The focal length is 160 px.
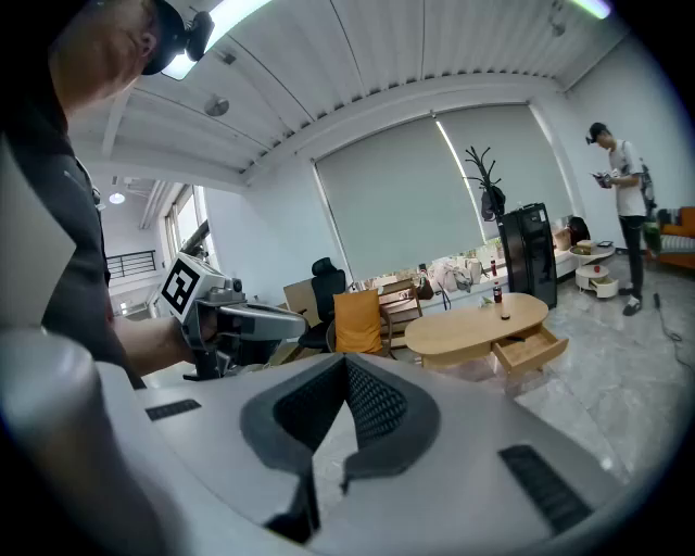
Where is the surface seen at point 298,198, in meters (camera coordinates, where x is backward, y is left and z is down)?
(-2.021, 0.655, -1.029)

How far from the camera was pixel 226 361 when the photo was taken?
16.8 cm

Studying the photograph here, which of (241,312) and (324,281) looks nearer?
(241,312)

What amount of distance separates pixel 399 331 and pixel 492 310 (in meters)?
1.122

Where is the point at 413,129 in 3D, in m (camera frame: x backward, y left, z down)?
(-1.602, -0.844, -1.863)

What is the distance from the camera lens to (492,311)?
903 mm

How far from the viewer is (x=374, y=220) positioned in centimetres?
200.2

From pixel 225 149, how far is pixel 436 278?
311.3 cm

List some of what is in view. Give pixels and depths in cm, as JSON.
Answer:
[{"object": "table", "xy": [478, 323], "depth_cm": 86.5}]

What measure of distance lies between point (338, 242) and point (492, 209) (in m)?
1.769

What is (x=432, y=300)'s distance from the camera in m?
1.744

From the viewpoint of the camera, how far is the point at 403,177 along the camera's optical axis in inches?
70.33

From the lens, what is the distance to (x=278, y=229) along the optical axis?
7.182 feet

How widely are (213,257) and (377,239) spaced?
3767mm

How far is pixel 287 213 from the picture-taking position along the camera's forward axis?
210.5cm

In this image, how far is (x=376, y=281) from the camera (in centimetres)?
233.9

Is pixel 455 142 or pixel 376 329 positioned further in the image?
pixel 455 142
